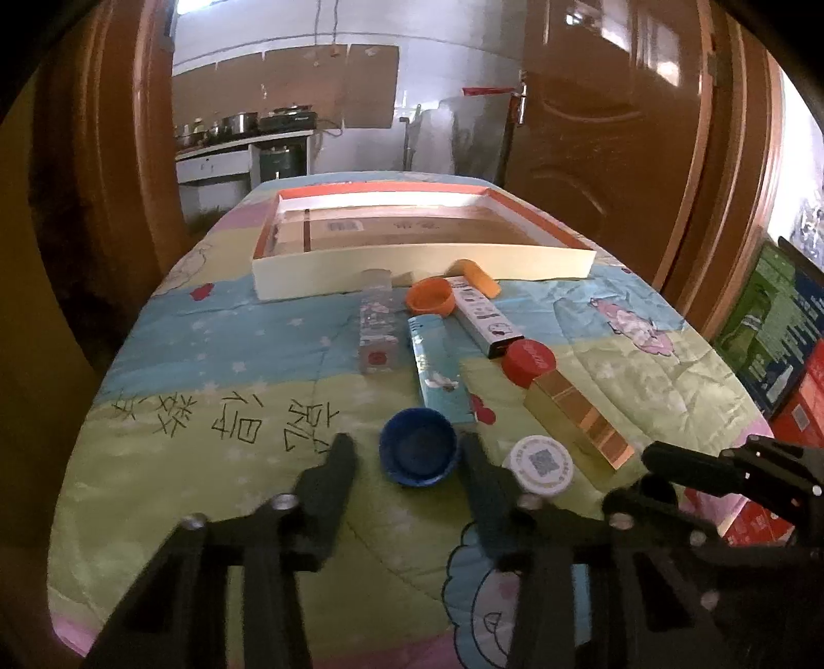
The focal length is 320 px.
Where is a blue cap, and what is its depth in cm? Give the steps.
Location: (418, 451)
Opposite edges: (419, 407), (419, 486)
Size in pixels = 486 - 407 = 79 px
Physical size ≈ 3.0 cm
Distance = focal length × physical size / size in pixels = 320 × 3.0 / 79 = 12.2 cm
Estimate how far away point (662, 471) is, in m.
0.11
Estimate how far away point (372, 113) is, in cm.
163.2
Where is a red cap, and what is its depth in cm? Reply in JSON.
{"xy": [528, 358], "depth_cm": 16.1}
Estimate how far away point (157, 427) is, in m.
0.12
